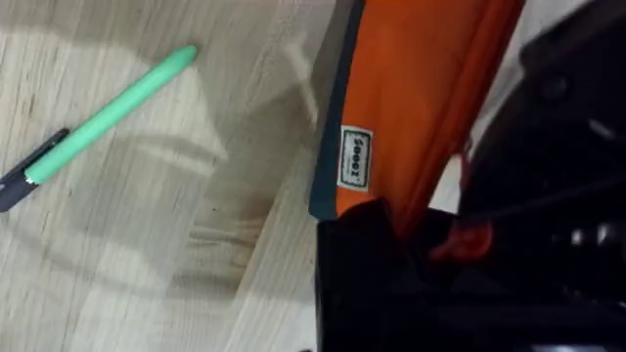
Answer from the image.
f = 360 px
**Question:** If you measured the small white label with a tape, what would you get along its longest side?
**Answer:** roughly 3.5 cm

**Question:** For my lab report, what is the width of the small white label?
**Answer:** roughly 1.7 cm

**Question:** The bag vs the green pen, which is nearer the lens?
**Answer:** the bag

